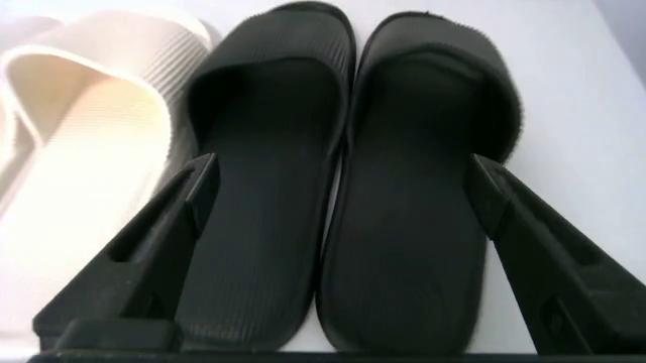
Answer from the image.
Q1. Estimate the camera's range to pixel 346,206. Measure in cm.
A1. 22 centimeters

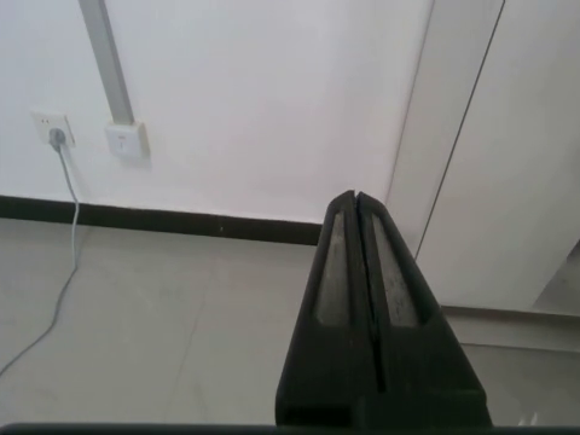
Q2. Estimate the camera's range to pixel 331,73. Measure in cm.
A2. 69 centimeters

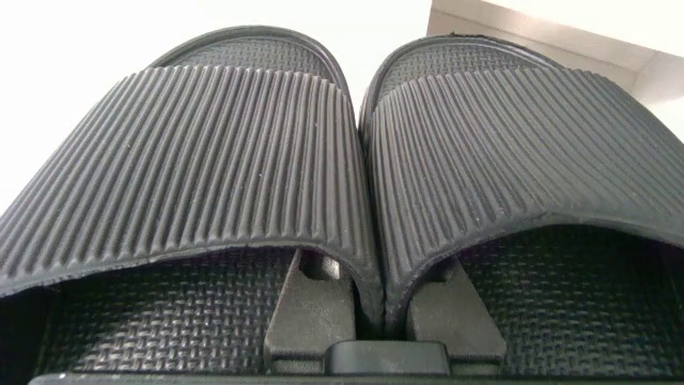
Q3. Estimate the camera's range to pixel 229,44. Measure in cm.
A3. 15 centimeters

